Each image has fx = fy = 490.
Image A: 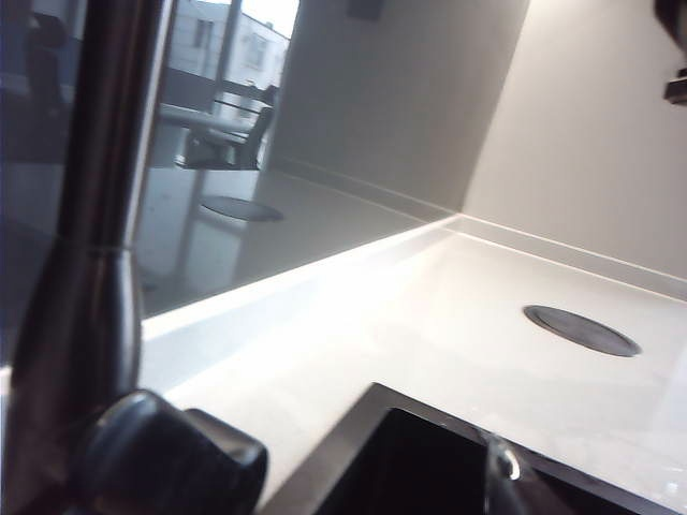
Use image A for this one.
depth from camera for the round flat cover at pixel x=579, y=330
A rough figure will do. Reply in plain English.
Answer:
Estimated at 697 mm.
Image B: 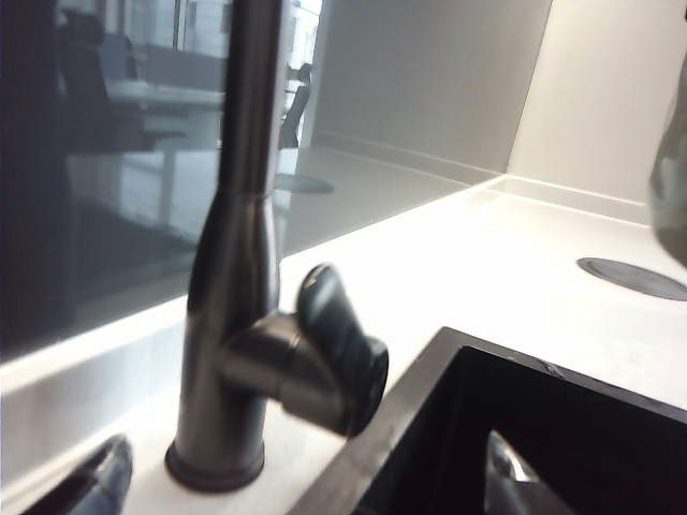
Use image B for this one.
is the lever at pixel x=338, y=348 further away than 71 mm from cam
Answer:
Yes
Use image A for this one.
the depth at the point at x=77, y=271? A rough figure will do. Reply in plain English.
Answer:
Estimated at 157 mm.
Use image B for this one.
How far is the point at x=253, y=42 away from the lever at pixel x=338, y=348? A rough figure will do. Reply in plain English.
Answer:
Close to 117 mm.
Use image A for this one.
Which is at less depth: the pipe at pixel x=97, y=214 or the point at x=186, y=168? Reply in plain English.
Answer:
Going with the pipe at pixel x=97, y=214.
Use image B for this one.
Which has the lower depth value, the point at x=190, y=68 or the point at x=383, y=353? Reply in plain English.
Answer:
The point at x=383, y=353, it seems.
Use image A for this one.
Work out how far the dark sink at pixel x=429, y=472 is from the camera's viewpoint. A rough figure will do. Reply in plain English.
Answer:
Looks like 373 mm.
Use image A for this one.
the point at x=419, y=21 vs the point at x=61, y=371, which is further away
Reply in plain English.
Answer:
The point at x=419, y=21 sits farther back.
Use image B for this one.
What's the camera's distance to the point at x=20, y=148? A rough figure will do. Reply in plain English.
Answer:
About 198 mm.
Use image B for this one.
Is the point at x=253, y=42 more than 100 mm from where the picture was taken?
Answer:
Yes
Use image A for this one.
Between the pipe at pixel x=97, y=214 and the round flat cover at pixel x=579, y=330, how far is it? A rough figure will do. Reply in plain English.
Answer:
Somewhere around 686 mm.
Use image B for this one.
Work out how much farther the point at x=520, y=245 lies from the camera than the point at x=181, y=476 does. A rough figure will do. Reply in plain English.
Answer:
The point at x=520, y=245 is farther by 570 mm.
